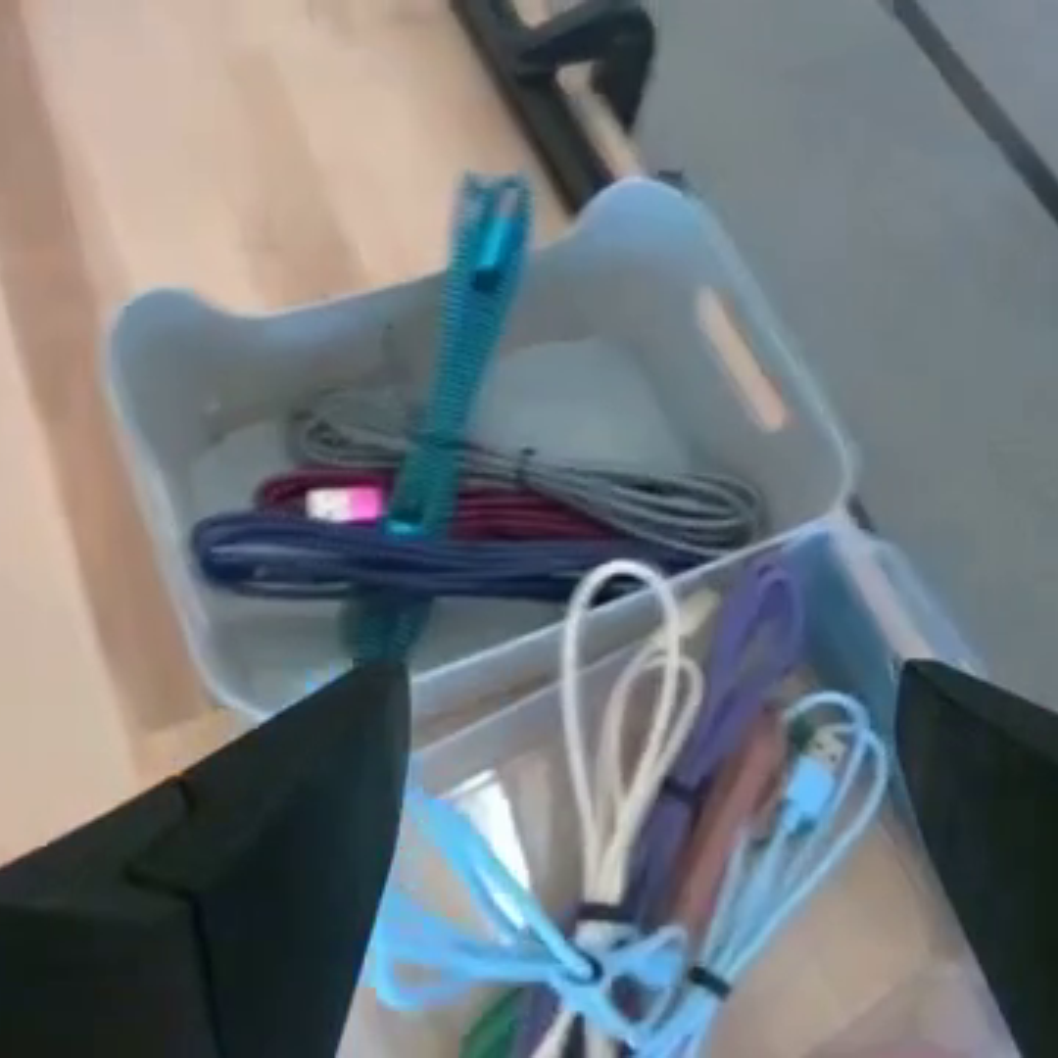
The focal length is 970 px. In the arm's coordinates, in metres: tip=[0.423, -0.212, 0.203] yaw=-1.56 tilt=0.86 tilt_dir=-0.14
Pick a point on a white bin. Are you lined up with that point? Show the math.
White bin: pixel (686, 395)
Going straight down, the gripper lands at: (487, 912)
Offset right in the image: about 0.062 m
Offset up in the image: about 0.175 m
Image right, in the arm's axes = (cos(yaw), sin(yaw)) = (cos(-1.56), sin(-1.56)) = (0.011, -1.000)
Image up, in the arm's axes = (-sin(yaw), cos(yaw)) = (1.000, 0.011)
Move = offset right * image right + offset up * image up = 0.062 * (0.011, -1.000) + 0.175 * (1.000, 0.011) = (0.176, -0.060) m
Target = tip + move = (0.423, -0.212) + (0.176, -0.060) = (0.599, -0.272) m
Length of the move = sqrt(0.176^2 + (-0.060)^2) = 0.186 m
Lined up (within 0.02 m)? 0.186 >= 0.02, so no
